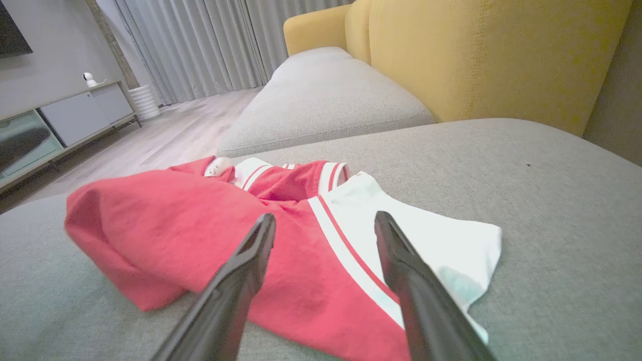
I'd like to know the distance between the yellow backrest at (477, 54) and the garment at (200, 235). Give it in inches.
22.2
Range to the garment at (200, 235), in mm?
182
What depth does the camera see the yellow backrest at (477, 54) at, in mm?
460
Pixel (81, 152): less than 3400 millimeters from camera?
yep
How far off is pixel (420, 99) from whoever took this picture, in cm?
69.0
